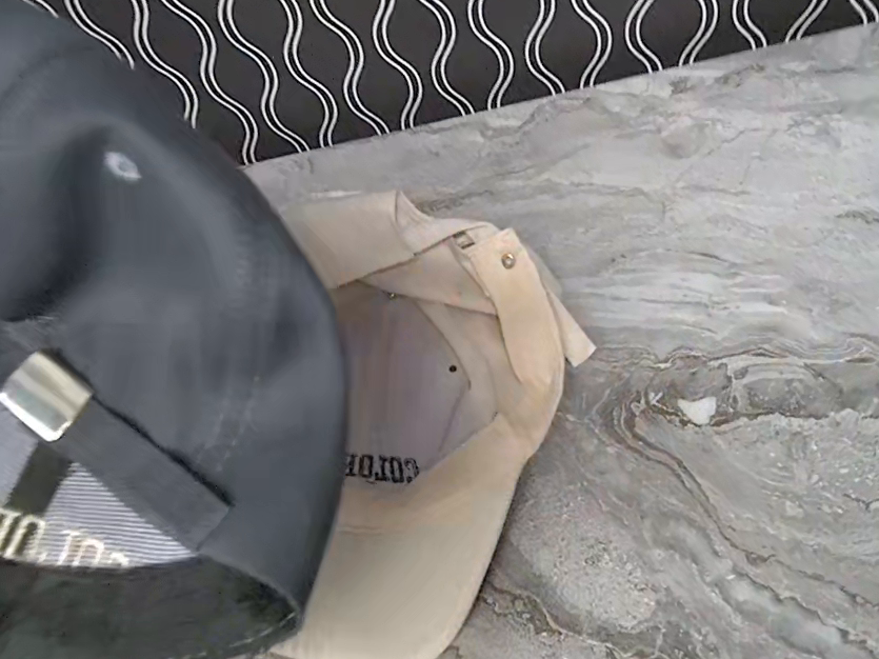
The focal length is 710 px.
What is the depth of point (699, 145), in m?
0.541
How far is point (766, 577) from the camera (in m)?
0.371
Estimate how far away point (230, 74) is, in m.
0.634
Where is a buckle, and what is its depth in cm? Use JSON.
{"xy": [42, 398], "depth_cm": 22.1}
